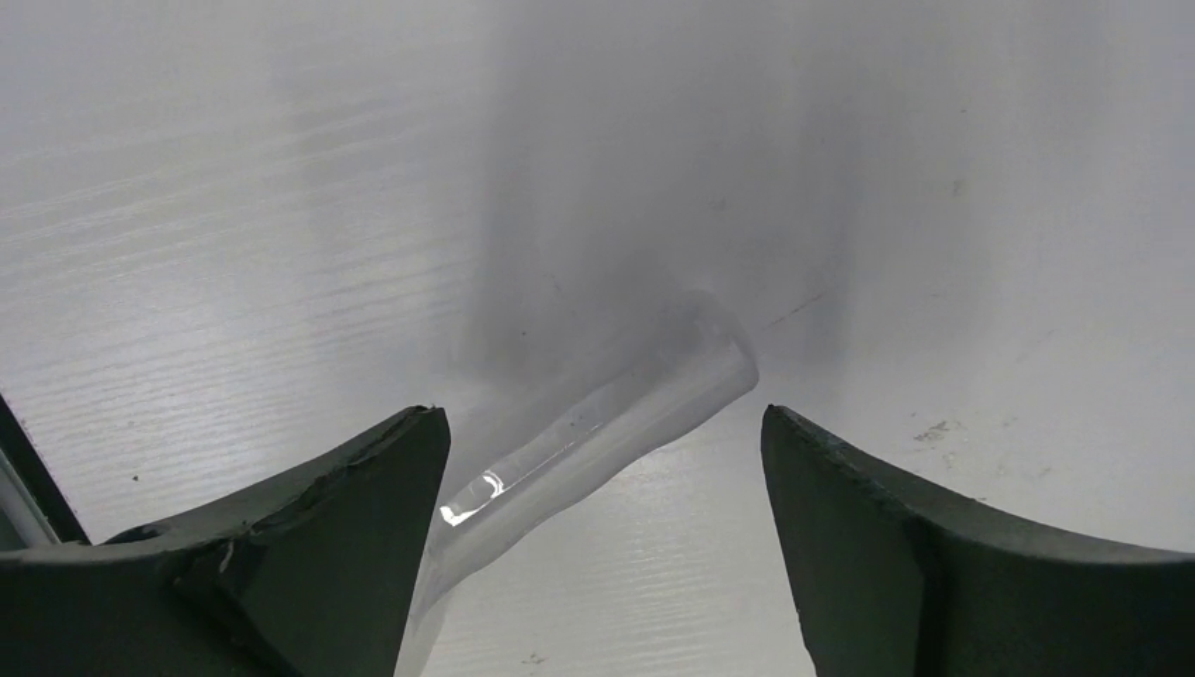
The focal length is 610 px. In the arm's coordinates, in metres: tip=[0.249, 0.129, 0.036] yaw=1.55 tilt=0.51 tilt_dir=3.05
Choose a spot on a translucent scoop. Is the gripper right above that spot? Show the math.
Translucent scoop: at (670, 370)
Spot straight below the gripper: (597, 383)
Gap right in the image ≈ 0.020 m
Gap up in the image ≈ 0.003 m
Image right, in the arm's axes = (cos(yaw), sin(yaw)) = (cos(1.55), sin(1.55)) = (0.021, 1.000)
Image up, in the arm's axes = (-sin(yaw), cos(yaw)) = (-1.000, 0.021)
Move = gap right · image right + gap up · image up = 0.020 · (0.021, 1.000) + 0.003 · (-1.000, 0.021) = (-0.003, 0.020) m
Target = tip + move = (0.249, 0.129) + (-0.003, 0.020) = (0.246, 0.149) m
Distance to move = √((-0.003)² + 0.020²) = 0.02022 m
Lined up (within 0.02 m)? 0.02022 ≥ 0.02, so no
